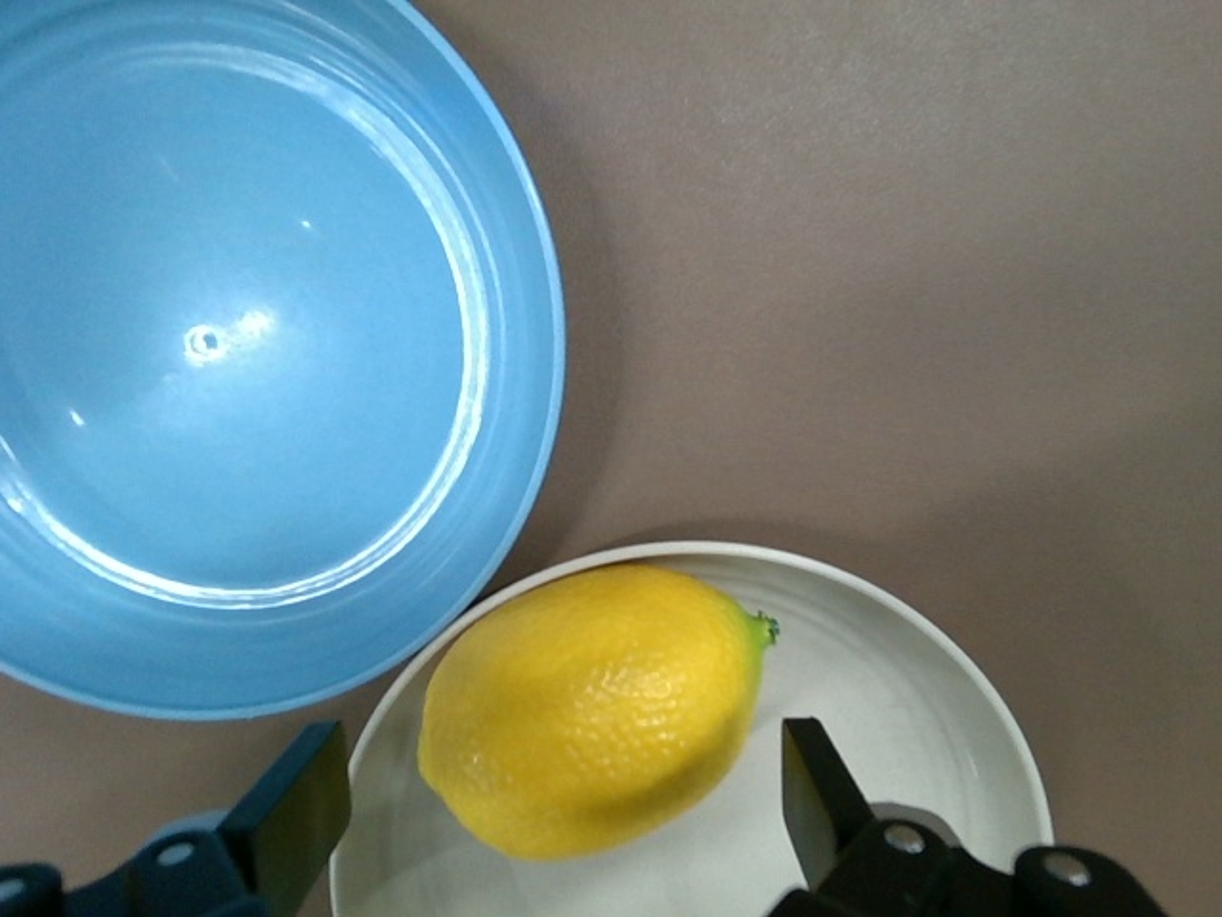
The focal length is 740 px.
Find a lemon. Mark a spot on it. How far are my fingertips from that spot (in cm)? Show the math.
Where the fingertips would meet: at (567, 730), depth ≈ 16.4 cm
Lemon: at (587, 711), depth ≈ 15.6 cm
Forward = object depth - fingertip depth = 15.6 - 16.4 = -0.8 cm
Right of the fingertips ≈ 0.5 cm
Down from the fingertips ≈ -0.7 cm
Distance = √(forward² + right² + down²) = √((-0.8)² + 0.5² + (-0.7)²) = 1.2 cm
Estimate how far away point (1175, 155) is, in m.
0.19
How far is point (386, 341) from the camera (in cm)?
20.0
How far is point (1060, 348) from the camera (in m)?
0.20
